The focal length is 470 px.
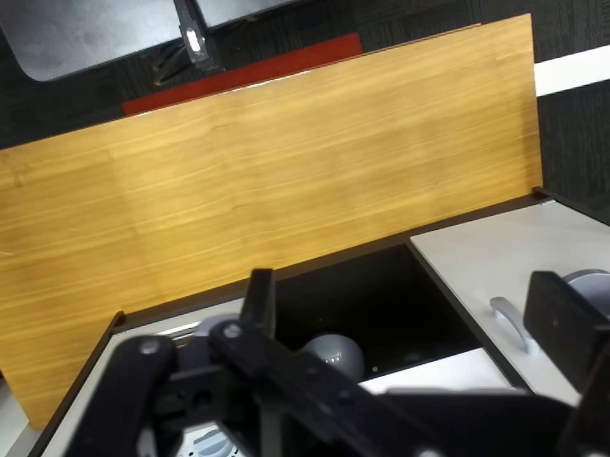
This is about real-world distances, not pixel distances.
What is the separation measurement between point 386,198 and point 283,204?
0.665 ft

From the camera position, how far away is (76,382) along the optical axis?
0.775 m

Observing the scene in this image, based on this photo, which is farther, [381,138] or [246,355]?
[381,138]

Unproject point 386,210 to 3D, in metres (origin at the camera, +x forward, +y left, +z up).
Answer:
(0.916, -0.160, 0.036)

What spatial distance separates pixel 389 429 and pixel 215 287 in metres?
0.912

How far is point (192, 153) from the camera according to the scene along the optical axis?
0.874 m

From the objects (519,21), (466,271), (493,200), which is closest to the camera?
(466,271)

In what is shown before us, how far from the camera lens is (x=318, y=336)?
2.995 ft

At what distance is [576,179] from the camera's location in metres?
1.188

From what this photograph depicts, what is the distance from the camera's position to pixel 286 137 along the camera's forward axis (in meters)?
0.867

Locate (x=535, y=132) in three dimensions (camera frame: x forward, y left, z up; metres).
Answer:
(0.876, -0.437, 0.183)

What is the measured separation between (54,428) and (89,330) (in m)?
0.333

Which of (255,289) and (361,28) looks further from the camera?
(361,28)

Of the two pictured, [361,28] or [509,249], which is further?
[361,28]

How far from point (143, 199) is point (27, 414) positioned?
1.903 feet

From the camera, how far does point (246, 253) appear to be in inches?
36.94

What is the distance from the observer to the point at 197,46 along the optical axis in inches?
35.00

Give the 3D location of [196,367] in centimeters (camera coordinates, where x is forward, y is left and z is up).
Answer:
(11.2, 2.6, -3.3)

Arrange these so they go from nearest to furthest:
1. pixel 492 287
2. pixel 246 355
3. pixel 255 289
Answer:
pixel 246 355
pixel 255 289
pixel 492 287

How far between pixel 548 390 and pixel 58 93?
1.199 meters

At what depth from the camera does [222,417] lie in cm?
11.6

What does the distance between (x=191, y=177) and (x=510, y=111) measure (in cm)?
61.0

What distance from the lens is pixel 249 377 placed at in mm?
99
